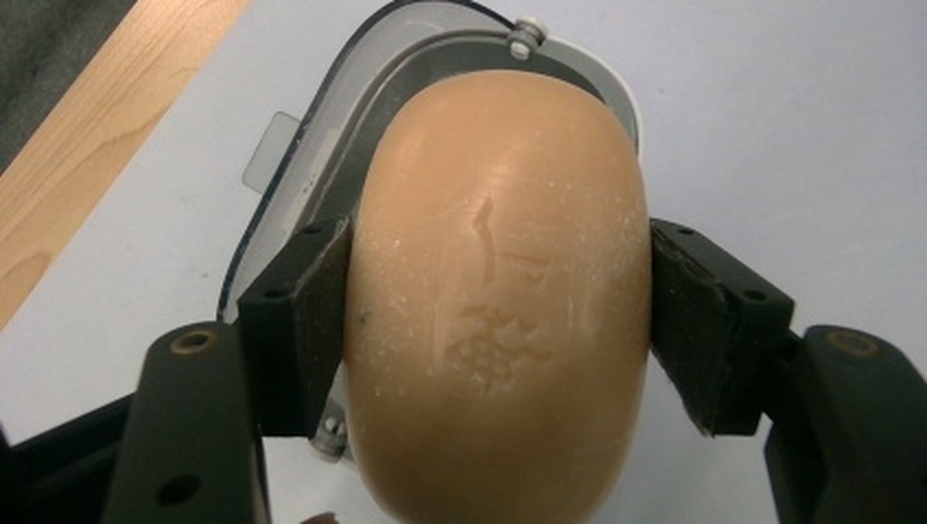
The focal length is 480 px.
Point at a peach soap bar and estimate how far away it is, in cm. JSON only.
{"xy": [497, 322], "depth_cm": 7.4}
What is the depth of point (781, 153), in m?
0.170
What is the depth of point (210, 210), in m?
0.184
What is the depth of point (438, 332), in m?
0.074
